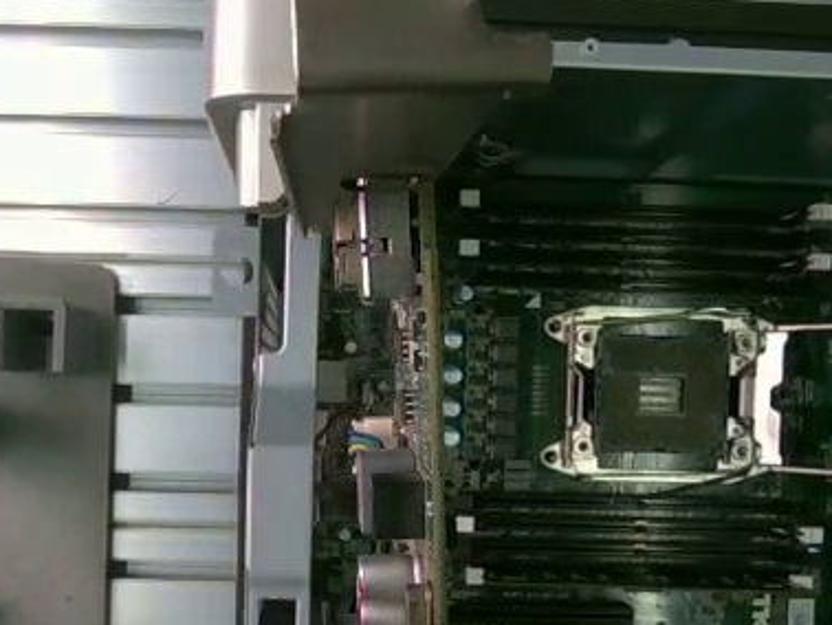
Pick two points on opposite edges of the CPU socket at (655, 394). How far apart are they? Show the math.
Real size ≈ 7.8 cm
Opposite edges: (568, 391), (751, 398)
Size in the image = √((751 − 568)² + (398 − 391)²) = 183 px
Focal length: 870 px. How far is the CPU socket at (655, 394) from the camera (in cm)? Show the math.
Depth = focal length × real size ÷ size in the image = 870 × 7.8 ÷ 183 = 37.1 cm
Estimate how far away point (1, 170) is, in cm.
38.5
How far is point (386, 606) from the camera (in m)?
0.135
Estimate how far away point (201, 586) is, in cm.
39.2
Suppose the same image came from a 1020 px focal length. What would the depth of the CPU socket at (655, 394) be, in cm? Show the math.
Depth = focal length × real size ÷ size in the image = 1020 × 7.8 ÷ 183 = 43.5 cm
